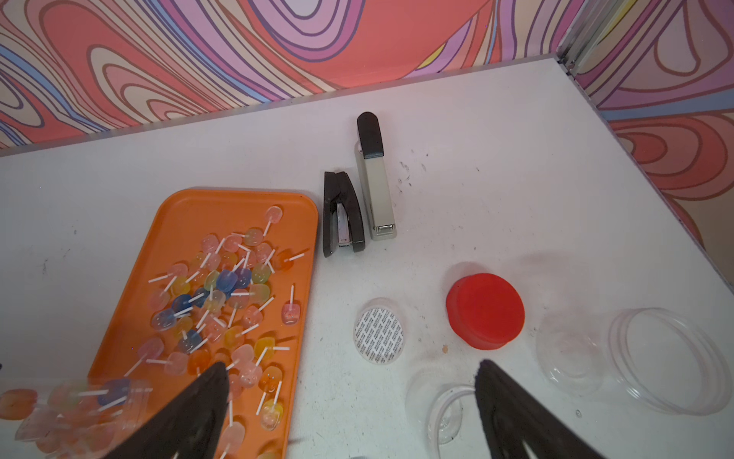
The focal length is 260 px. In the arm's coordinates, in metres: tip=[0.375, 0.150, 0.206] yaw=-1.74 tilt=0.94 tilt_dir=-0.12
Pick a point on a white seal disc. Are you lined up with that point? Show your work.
White seal disc: pixel (379, 329)
Spot straight below the gripper: (366, 372)
Gap right in the image ~ 0.014 m
Gap up in the image ~ 0.039 m
Image right, in the arm's axes = (cos(yaw), sin(yaw)) = (cos(-1.74), sin(-1.74)) = (-0.168, -0.986)
Image up, in the arm's axes = (-sin(yaw), cos(yaw)) = (0.986, -0.168)
Move = gap right * image right + gap up * image up = 0.014 * (-0.168, -0.986) + 0.039 * (0.986, -0.168) = (0.036, -0.020) m
Target = tip + move = (0.375, 0.150) + (0.036, -0.020) = (0.411, 0.130) m
Length of the move = sqrt(0.036**2 + (-0.020)**2) = 0.041 m
Lined up (within 0.02 m)? 0.041 >= 0.02, so no
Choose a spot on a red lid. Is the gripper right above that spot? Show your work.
Red lid: pixel (484, 310)
Spot straight below the gripper: (366, 372)
Gap right in the image ~ 0.119 m
Gap up in the image ~ 0.053 m
Image right, in the arm's axes = (cos(yaw), sin(yaw)) = (cos(-1.74), sin(-1.74)) = (-0.168, -0.986)
Image up, in the arm's axes = (-sin(yaw), cos(yaw)) = (0.986, -0.168)
Move = gap right * image right + gap up * image up = 0.119 * (-0.168, -0.986) + 0.053 * (0.986, -0.168) = (0.032, -0.126) m
Target = tip + move = (0.375, 0.150) + (0.032, -0.126) = (0.407, 0.024) m
Length of the move = sqrt(0.032**2 + (-0.126)**2) = 0.130 m
Lined up (within 0.02 m)? 0.130 >= 0.02, so no
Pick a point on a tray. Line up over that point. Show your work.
Tray: pixel (190, 214)
Spot straight below the gripper: (366, 372)
Gap right in the image ~ -0.239 m
Gap up in the image ~ 0.176 m
Image right, in the arm's axes = (cos(yaw), sin(yaw)) = (cos(-1.74), sin(-1.74)) = (-0.168, -0.986)
Image up, in the arm's axes = (-sin(yaw), cos(yaw)) = (0.986, -0.168)
Move = gap right * image right + gap up * image up = -0.239 * (-0.168, -0.986) + 0.176 * (0.986, -0.168) = (0.214, 0.206) m
Target = tip + move = (0.375, 0.150) + (0.214, 0.206) = (0.589, 0.356) m
Length of the move = sqrt(0.214**2 + 0.206**2) = 0.297 m
Lined up to begin with (within 0.02 m)? 0.297 >= 0.02, so no
